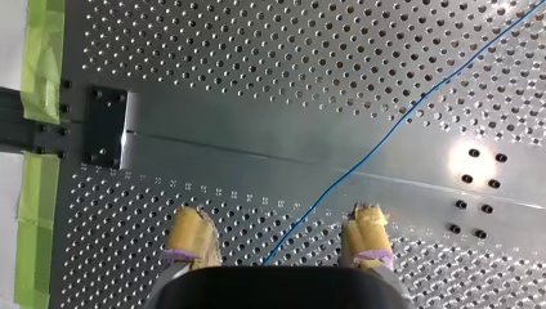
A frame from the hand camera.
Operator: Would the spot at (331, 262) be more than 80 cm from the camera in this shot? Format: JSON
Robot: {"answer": false}
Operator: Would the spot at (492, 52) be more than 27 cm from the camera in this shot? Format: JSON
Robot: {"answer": true}
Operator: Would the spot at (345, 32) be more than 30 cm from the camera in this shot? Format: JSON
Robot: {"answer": true}
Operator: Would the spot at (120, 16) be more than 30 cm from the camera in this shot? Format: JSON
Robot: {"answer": true}
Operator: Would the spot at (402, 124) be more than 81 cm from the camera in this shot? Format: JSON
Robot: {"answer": false}
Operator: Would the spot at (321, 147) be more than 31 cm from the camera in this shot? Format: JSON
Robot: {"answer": true}
